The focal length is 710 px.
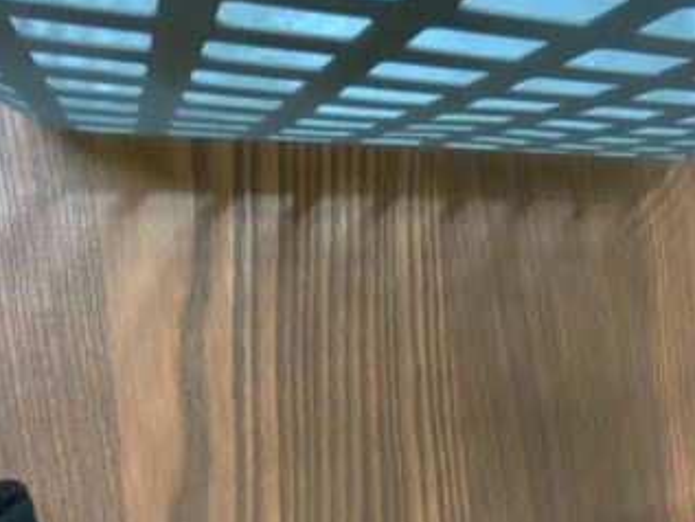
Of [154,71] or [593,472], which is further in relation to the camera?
[593,472]

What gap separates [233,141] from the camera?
0.32 metres

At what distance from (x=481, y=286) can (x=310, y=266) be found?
0.283 feet

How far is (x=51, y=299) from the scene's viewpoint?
0.29 m

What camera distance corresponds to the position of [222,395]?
30.5cm

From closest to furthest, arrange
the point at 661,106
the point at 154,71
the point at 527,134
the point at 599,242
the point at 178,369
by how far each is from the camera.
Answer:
1. the point at 154,71
2. the point at 661,106
3. the point at 527,134
4. the point at 178,369
5. the point at 599,242

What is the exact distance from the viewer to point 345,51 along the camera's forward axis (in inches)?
6.14

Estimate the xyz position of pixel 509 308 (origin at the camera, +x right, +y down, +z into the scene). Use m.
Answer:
(0.081, 0.023, 0.350)

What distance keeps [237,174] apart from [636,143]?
0.17 m

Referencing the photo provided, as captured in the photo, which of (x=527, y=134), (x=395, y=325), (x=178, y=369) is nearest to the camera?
(x=527, y=134)

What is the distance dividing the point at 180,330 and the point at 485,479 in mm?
160

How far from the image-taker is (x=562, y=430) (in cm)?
35.3

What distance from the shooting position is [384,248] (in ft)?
1.09

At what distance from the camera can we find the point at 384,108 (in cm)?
21.6

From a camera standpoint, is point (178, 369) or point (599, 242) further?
point (599, 242)

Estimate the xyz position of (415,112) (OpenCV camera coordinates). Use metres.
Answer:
(0.022, -0.046, 0.223)

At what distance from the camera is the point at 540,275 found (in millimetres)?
356

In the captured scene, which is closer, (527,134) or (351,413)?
(527,134)

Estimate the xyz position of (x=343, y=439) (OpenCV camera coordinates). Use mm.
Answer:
(-1, 80, 319)

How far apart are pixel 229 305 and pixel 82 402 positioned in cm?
7.0

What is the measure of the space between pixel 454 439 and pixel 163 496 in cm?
13.3

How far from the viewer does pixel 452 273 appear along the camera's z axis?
342 millimetres

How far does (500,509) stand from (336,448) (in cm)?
9.0
